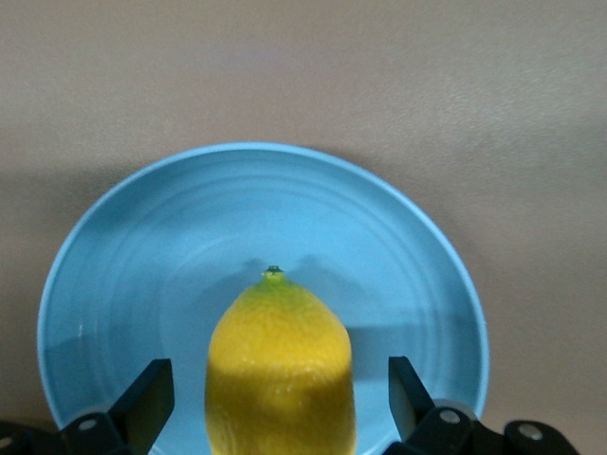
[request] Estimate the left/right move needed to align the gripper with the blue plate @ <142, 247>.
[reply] Left: 0.062m
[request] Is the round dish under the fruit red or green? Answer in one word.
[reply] Blue.
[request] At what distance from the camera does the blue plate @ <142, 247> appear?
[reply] Roughly 0.164m
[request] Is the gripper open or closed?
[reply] Open, with fingers apart.
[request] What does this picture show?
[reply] A yellow lemon with a greenish tip is on a round blue plate on a plain brownish surface, with two black gripper fingers at the bottom edge.
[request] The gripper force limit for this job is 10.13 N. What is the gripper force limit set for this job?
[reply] The gripper force limit is 10.13 N.
